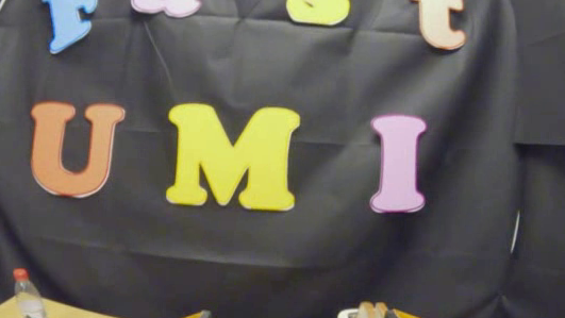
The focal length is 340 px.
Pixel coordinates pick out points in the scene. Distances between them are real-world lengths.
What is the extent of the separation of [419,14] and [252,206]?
815mm

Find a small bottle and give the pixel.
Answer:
(32, 310)

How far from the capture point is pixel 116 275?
32.63 inches

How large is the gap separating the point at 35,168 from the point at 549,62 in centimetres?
153.1

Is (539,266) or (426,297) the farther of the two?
(426,297)

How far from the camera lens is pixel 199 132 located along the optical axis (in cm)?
88.2

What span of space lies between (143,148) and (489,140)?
3.219ft

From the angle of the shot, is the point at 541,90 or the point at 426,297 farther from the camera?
the point at 426,297

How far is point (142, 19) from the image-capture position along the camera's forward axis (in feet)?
2.913

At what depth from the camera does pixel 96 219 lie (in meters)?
0.838

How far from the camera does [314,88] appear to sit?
906mm

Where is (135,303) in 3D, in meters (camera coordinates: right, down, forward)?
(-0.426, 0.463, 0.826)

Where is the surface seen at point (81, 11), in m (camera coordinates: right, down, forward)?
(-0.672, -0.553, 0.877)

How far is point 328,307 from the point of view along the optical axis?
86.9 cm

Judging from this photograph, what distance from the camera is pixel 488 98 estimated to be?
0.879 m

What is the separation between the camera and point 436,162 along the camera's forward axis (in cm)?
89.8

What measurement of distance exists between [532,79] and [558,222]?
48.7cm
